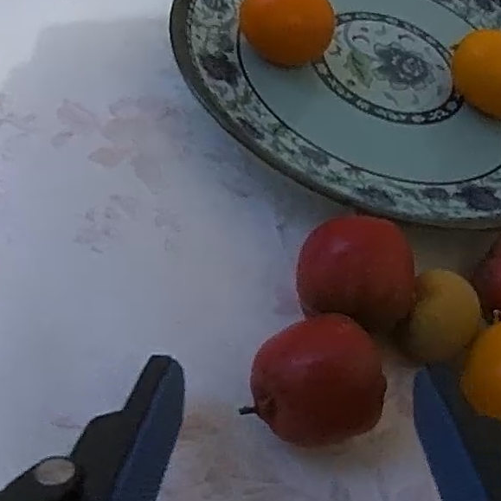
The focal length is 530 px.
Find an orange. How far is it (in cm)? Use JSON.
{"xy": [285, 18], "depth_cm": 17.2}
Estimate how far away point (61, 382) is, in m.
0.126
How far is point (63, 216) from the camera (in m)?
0.150
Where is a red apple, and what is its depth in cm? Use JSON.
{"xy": [318, 374], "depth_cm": 11.6}
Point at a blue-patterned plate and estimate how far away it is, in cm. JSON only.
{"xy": [371, 127], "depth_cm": 18.6}
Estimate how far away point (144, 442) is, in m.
0.087
